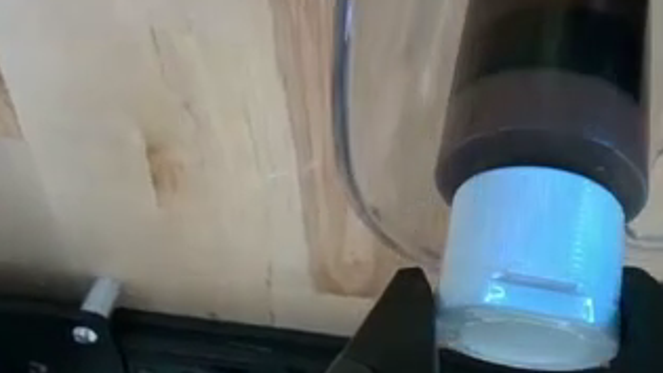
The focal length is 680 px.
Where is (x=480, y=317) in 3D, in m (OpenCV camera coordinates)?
(0.020, 0.017, 0.088)

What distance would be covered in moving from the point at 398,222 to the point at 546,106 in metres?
0.172

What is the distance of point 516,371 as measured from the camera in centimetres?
30.3

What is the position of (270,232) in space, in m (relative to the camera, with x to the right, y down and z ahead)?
(-0.023, 0.019, 0.282)

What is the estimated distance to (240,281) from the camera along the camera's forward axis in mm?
308

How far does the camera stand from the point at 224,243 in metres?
0.291

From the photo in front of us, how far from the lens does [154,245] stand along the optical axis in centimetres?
29.9

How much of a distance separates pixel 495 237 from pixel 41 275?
28.0cm

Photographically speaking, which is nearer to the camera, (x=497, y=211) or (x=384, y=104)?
(x=497, y=211)

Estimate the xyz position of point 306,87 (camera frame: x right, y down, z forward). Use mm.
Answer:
(-7, -33, 230)

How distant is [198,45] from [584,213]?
0.534ft

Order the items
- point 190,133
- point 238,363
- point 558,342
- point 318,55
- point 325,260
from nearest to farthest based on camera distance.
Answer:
point 558,342, point 318,55, point 190,133, point 325,260, point 238,363

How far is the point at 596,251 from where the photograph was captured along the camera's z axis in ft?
0.290

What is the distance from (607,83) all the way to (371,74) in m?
0.128

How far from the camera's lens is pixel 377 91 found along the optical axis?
22.5 cm

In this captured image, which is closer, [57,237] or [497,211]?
[497,211]

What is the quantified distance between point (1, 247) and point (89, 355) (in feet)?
0.193

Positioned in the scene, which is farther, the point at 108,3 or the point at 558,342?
the point at 108,3

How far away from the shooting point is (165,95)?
243 mm

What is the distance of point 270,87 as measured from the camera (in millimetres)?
233

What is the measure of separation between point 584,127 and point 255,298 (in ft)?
0.783

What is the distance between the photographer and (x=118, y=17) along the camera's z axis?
0.738ft

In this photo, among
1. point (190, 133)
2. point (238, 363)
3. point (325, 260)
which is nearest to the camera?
point (190, 133)
